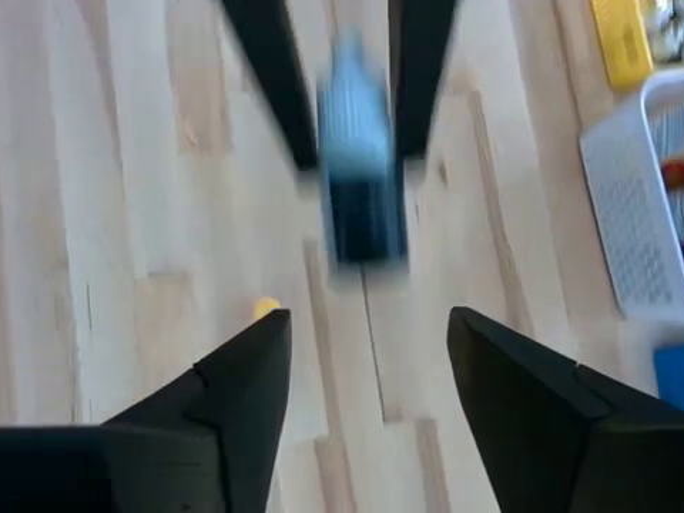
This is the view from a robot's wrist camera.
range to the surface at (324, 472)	359 millimetres.
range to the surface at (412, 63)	86 millimetres.
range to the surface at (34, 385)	333 millimetres.
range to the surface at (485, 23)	420 millimetres.
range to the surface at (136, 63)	367 millimetres.
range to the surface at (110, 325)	345 millimetres.
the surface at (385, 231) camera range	95 millimetres.
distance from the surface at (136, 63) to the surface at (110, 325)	208 millimetres.
